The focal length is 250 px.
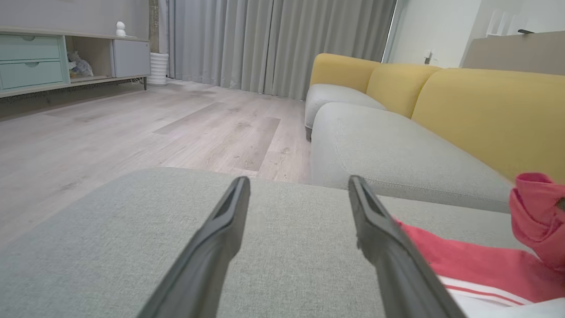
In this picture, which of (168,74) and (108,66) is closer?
(108,66)

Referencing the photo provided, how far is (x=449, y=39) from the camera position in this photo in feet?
5.86

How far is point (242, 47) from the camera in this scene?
3468 mm

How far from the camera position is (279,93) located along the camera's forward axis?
11.959 feet

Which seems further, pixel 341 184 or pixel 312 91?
pixel 312 91

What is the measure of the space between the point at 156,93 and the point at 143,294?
2794 mm

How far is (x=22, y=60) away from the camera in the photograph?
1439 mm

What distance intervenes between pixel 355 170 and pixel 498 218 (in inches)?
11.78

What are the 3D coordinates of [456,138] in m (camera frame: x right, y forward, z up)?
(0.773, 1.066, 0.091)

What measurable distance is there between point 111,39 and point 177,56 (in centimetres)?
154.8

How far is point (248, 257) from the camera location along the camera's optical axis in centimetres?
25.5

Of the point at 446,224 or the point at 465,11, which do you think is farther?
the point at 465,11

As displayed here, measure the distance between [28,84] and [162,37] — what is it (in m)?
2.17

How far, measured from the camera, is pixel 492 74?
98.7cm

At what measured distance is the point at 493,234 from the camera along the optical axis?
0.34 meters

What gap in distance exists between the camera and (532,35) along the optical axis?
1.08m

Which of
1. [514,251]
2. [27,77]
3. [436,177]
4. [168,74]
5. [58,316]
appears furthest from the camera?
[168,74]

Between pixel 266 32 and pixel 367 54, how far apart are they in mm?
1400

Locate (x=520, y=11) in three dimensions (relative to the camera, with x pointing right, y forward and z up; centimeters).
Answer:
(151.8, 146.1, 94.8)

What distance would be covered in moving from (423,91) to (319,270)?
5.113 feet

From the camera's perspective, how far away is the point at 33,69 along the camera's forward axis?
1.51 metres

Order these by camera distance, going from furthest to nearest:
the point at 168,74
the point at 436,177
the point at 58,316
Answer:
the point at 168,74
the point at 436,177
the point at 58,316

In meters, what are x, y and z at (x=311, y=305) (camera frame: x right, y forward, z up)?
(0.025, 0.210, -0.126)
